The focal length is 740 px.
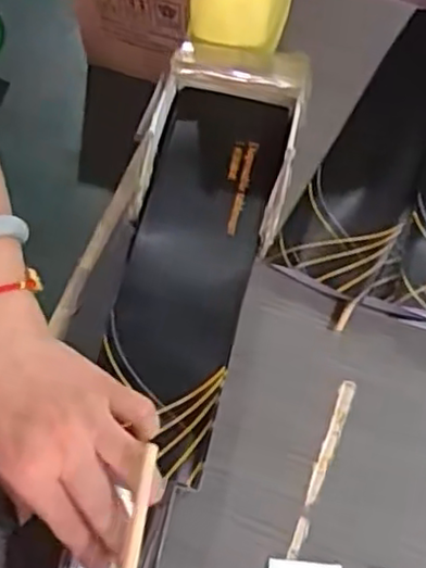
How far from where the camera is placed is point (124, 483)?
38.4cm

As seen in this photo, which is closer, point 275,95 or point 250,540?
point 250,540

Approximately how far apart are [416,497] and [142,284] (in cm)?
22.2

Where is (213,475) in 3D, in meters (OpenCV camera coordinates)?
(0.000, 0.122, 0.472)

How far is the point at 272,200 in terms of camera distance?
51.0cm

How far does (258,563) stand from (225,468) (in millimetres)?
59

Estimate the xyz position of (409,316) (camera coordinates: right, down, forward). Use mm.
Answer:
(134, 22, 508)

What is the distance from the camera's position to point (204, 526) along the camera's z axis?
45.9 cm

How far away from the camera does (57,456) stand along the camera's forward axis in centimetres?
36.9

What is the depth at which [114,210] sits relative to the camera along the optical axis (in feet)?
1.83

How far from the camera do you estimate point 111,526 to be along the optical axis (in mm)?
383

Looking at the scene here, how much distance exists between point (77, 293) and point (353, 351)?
0.646ft

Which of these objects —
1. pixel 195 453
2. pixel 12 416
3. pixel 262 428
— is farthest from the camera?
pixel 262 428

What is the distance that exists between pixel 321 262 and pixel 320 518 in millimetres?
170

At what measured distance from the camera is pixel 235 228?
1.675 ft

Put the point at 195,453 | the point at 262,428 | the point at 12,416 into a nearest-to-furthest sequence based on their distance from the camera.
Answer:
the point at 12,416, the point at 195,453, the point at 262,428

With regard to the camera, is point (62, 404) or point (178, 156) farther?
point (178, 156)

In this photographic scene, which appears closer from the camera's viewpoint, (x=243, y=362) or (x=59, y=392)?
(x=59, y=392)

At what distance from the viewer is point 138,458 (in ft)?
1.25

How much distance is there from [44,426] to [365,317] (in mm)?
247

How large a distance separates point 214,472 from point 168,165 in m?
0.22

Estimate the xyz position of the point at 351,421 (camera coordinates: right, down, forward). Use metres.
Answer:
(0.092, 0.091, 0.493)

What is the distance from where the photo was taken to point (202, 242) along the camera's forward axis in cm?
50.4
